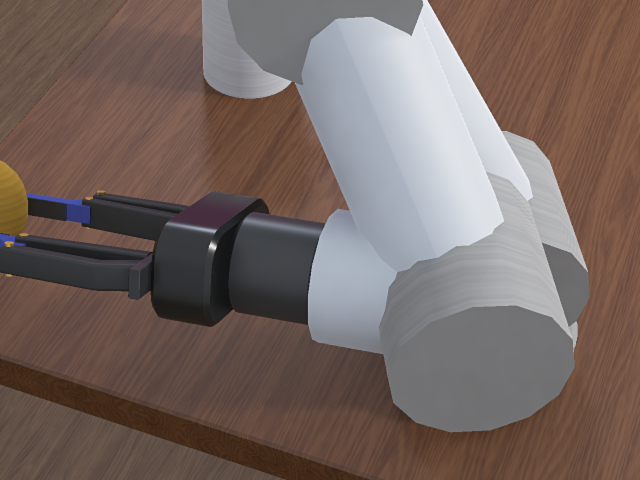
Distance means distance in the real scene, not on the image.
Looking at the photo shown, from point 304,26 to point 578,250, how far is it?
0.23 meters

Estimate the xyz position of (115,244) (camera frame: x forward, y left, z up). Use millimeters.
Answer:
(945, 138, -3)

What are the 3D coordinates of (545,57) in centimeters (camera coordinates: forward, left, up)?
(112.5, -18.1, 14.6)

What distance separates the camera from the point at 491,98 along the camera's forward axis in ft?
3.55

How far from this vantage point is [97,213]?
0.78 m

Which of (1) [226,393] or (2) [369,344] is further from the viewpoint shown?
(1) [226,393]

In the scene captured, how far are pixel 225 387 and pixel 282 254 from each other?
187 mm

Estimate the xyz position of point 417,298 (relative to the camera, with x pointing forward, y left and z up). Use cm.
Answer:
(64.8, -4.5, -2.7)

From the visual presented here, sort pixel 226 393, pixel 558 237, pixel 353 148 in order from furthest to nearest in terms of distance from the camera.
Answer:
pixel 226 393 → pixel 558 237 → pixel 353 148

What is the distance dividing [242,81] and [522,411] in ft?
1.50

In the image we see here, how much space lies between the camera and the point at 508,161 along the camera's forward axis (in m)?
0.76

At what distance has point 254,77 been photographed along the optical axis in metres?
1.06

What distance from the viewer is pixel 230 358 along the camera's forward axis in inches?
34.40

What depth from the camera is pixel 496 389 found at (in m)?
0.67

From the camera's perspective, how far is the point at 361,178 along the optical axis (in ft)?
2.17

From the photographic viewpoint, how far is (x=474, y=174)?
66.7cm

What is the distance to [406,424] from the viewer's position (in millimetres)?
840

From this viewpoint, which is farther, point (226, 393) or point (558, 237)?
point (226, 393)

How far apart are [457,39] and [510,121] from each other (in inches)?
4.37

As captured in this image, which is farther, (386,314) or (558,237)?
(558,237)

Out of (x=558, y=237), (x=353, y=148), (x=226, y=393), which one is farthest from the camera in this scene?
(x=226, y=393)

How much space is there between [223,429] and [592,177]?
1.152 feet

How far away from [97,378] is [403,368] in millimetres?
271
